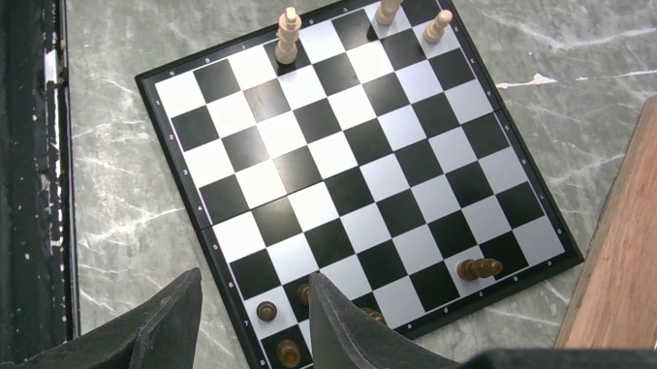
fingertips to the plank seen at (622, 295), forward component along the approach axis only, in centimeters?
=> 10
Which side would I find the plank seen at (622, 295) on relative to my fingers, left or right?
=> right
